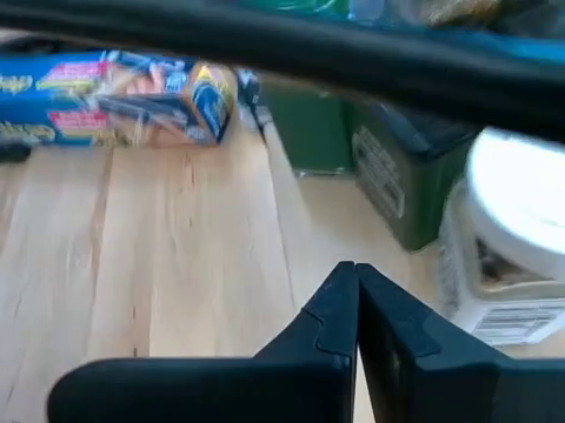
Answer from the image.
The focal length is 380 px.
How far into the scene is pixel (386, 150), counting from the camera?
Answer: 15.2 centimeters
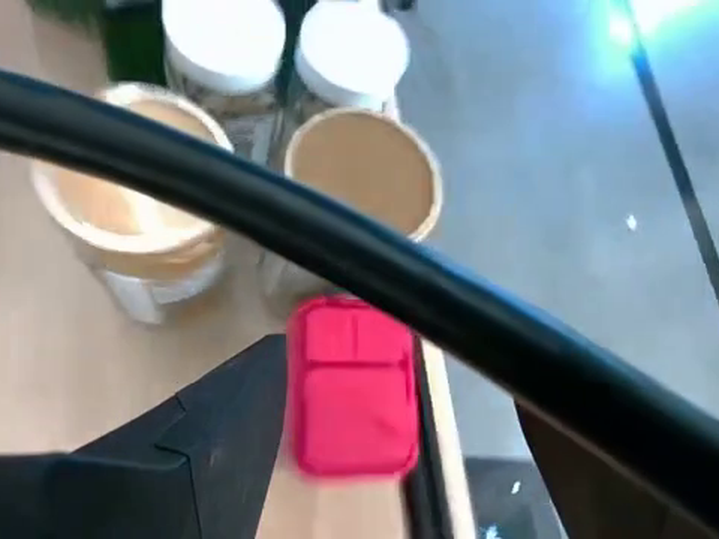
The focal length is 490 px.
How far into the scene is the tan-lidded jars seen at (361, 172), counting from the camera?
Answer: 17.2 centimeters
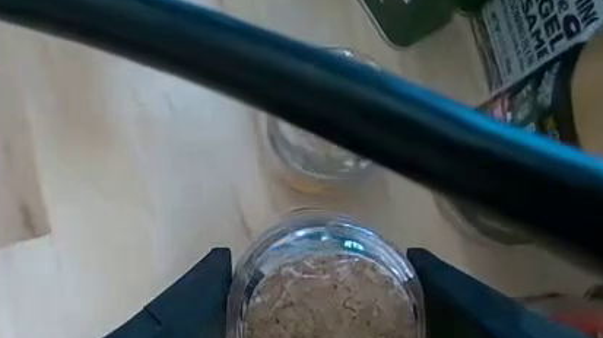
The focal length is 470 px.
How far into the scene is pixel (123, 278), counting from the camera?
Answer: 21.7 centimeters
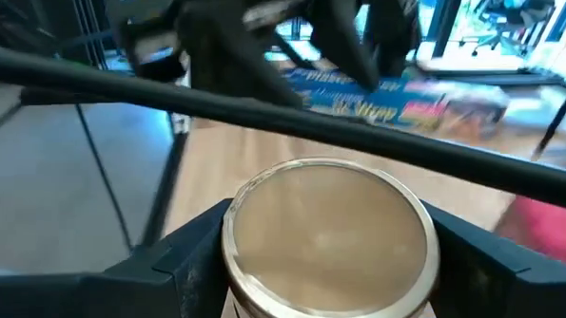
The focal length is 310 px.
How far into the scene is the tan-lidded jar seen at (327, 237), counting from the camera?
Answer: 8.5 centimeters
